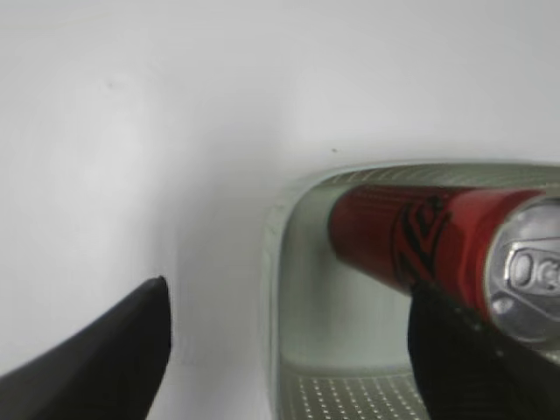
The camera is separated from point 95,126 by 24 cm.
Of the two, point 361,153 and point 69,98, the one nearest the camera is point 69,98.
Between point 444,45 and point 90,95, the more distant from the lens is point 444,45.
